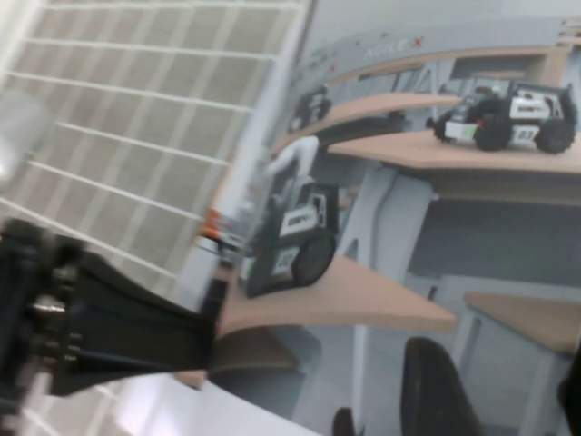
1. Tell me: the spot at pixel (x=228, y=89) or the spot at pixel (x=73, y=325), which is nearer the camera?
spot at pixel (x=73, y=325)
